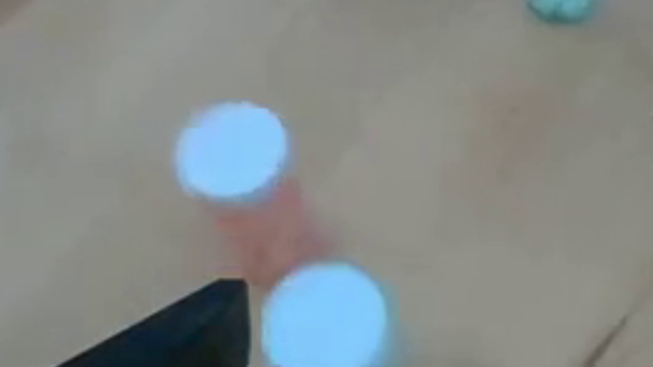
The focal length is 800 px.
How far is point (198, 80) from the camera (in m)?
0.27
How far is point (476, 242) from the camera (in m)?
0.24
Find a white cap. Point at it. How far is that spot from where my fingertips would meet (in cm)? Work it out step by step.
Where the fingertips would meet: pixel (480, 325), depth: about 11.0 cm
White cap: pixel (232, 149), depth: about 18.5 cm
Ahead = object depth - fingertip depth = 18.5 - 11.0 = 7.5 cm
Right of the fingertips: about -5.0 cm
Down from the fingertips: about -2.8 cm
Distance = sqrt(ahead^2 + right^2 + down^2) = sqrt(7.5^2 + (-5.0)^2 + (-2.8)^2) = 9.4 cm
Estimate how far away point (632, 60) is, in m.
0.27
